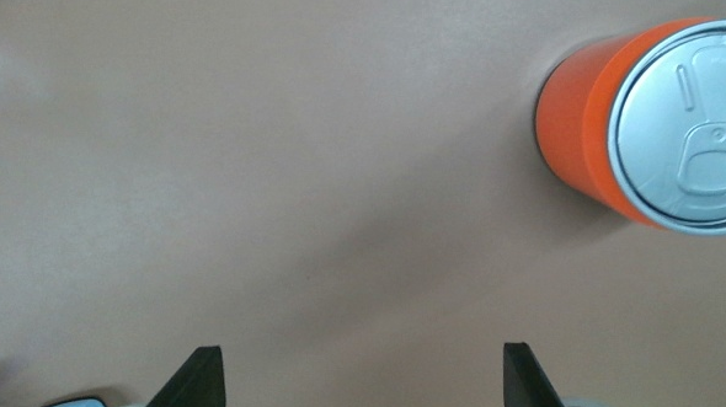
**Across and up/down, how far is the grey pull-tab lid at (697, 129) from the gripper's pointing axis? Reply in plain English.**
The alignment correction needed for the grey pull-tab lid at (697, 129) in the end effector's frame is 250 millimeters right and 73 millimeters up.

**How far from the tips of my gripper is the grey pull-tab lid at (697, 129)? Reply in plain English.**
Straight-line range from the fingertips to the grey pull-tab lid at (697, 129): 338 millimeters.

